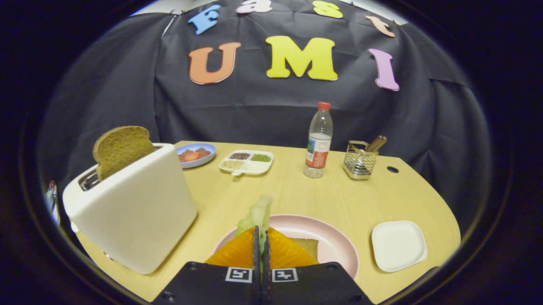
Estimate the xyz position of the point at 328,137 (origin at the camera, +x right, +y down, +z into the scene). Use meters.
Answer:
(0.149, -0.044, 0.376)

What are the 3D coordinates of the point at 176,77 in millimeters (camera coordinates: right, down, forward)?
(-562, -534, 667)

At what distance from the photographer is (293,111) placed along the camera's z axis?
725mm

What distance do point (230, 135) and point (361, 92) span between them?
29.59 inches

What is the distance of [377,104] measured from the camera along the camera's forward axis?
622 mm

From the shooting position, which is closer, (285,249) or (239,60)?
(285,249)

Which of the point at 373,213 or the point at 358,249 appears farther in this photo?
the point at 373,213

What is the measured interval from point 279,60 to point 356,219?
81.6 centimetres

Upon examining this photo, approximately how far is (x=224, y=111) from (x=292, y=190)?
0.610 m

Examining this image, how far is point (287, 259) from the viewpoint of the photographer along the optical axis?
2.99 inches

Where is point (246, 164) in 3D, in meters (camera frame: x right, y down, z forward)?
(-0.079, 0.043, 0.476)

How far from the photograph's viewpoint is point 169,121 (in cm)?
77.7

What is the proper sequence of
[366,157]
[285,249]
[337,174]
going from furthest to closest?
[337,174] > [366,157] > [285,249]

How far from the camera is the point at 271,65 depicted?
2.157ft

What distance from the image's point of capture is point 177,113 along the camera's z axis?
0.772 metres

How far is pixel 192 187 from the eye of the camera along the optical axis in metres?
0.356

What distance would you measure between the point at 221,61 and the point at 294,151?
68.7 centimetres

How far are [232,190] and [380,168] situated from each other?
0.546 m

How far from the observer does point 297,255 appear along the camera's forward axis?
80 mm

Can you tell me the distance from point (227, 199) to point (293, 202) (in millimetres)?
151

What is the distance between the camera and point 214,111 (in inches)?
29.99

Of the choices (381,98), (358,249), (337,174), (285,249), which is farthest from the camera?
(381,98)

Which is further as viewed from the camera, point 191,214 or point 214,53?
point 214,53
